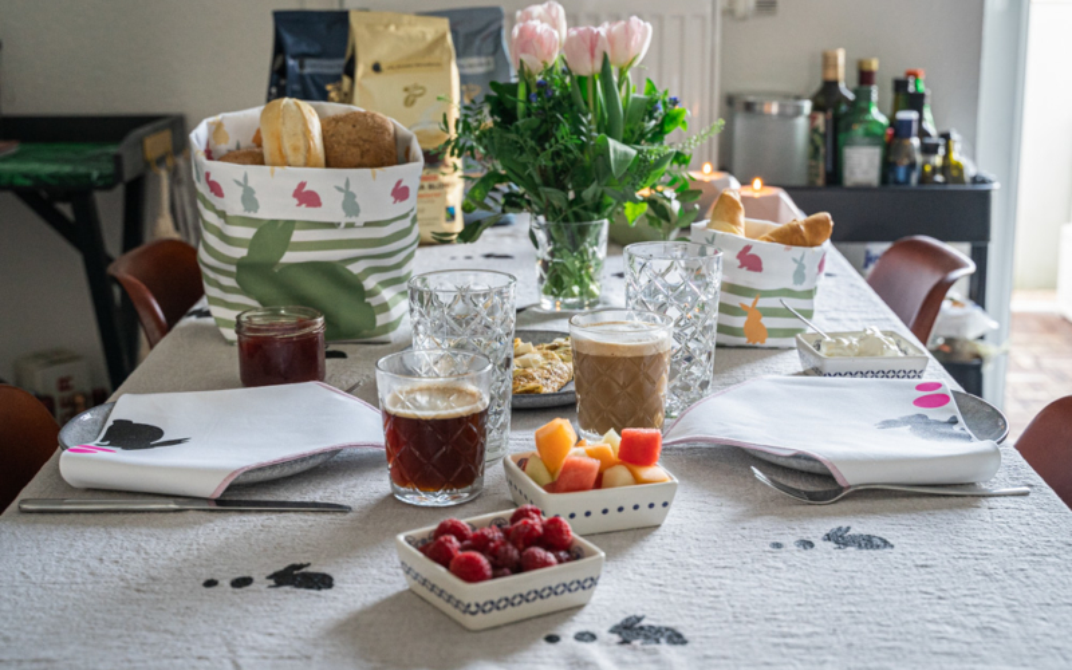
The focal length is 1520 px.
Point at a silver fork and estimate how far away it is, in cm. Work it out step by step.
Location: (889, 487)
Edge pixels: (752, 473), (1028, 492)
Apparent span = √((1028 - 752)² + (492 - 473)²) = 277 px
Actual span ≈ 19.0 cm
Distance = focal length × actual span / apparent span = 1520 × 19.0 / 277 = 104.3 cm
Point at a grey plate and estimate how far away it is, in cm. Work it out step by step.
Location: (257, 475)
Edge pixels: (64, 426), (330, 458)
Apparent span = √((330 - 64)² + (458 - 426)²) = 268 px
Actual span ≈ 19.7 cm
Distance = focal length × actual span / apparent span = 1520 × 19.7 / 268 = 111.7 cm
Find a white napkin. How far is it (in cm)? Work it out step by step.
Location: (846, 428)
Edge pixels: (688, 409), (996, 446)
Apparent span = √((996 - 688)² + (446 - 409)²) = 310 px
Actual span ≈ 22.6 cm
Distance = focal length × actual span / apparent span = 1520 × 22.6 / 310 = 110.8 cm
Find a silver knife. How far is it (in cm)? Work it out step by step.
Location: (169, 504)
Edge pixels: (19, 504), (349, 507)
Apparent span = √((349 - 19)² + (507 - 504)²) = 330 px
Actual span ≈ 22.6 cm
Distance = focal length × actual span / apparent span = 1520 × 22.6 / 330 = 104.1 cm
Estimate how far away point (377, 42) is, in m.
1.82
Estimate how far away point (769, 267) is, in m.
1.37
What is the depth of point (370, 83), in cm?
182.3
